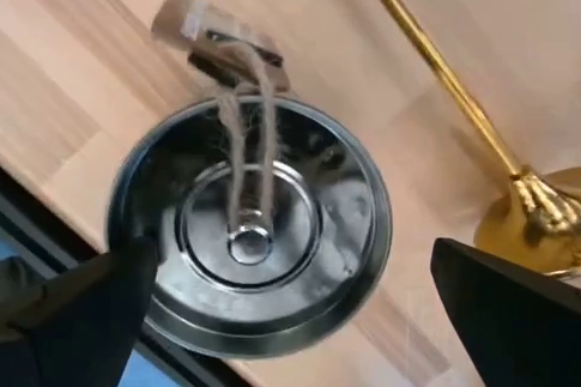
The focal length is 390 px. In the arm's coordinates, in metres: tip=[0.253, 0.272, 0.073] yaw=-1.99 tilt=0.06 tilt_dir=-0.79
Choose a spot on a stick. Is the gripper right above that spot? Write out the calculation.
Stick: pixel (479, 118)
Where the gripper would land: (299, 254)
Error right in the image ≈ 0.084 m
Error up in the image ≈ 0.030 m
Image right, in the arm's axes = (cos(yaw), sin(yaw)) = (cos(-1.99), sin(-1.99)) = (-0.407, -0.913)
Image up, in the arm's axes = (-sin(yaw), cos(yaw)) = (0.913, -0.407)
Move = error right × image right + error up × image up = 0.084 × (-0.407, -0.913) + 0.030 × (0.913, -0.407) = (-0.007, -0.089) m
New position = tip + move = (0.253, 0.272) + (-0.007, -0.089) = (0.246, 0.183) m
Length of the move = √((-0.007)² + (-0.089)²) = 0.089 m
Lined up (within 0.02 m)? 0.089 ≥ 0.02, so no
